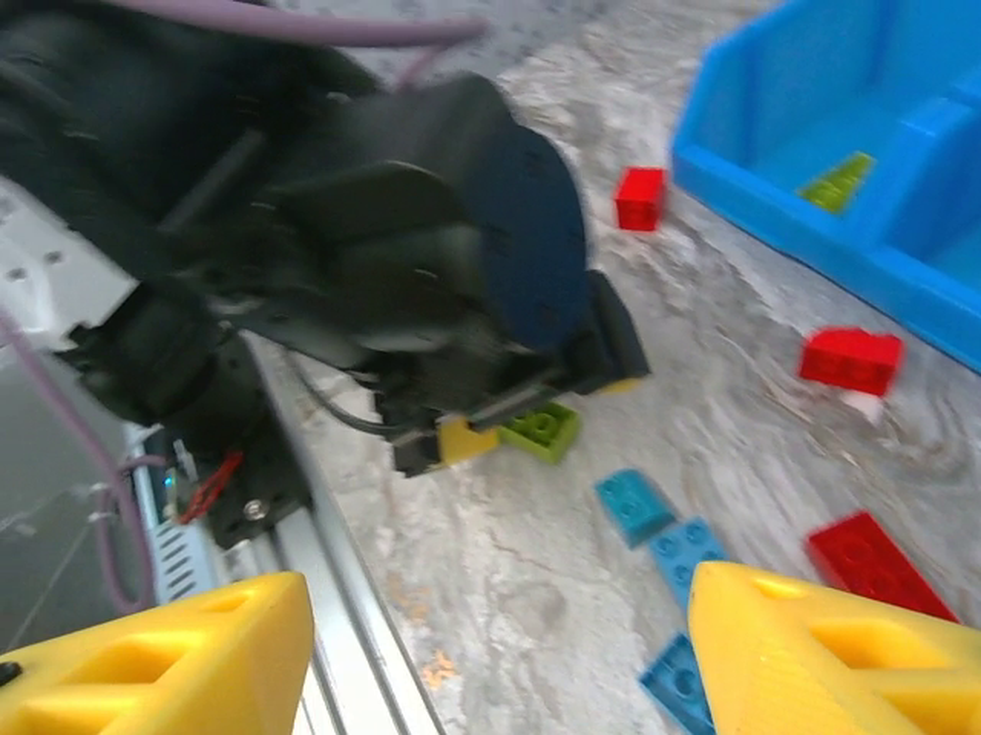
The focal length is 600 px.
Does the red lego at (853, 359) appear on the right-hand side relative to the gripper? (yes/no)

yes

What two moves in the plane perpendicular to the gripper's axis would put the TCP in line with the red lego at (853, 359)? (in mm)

197 millimeters right / 62 millimeters down

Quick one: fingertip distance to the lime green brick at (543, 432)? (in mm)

269 millimeters

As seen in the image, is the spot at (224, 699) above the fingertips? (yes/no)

no

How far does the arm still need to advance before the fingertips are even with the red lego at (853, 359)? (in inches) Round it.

9 inches

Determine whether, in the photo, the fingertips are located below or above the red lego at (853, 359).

below

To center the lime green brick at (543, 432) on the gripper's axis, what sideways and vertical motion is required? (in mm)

30 millimeters right / 117 millimeters down

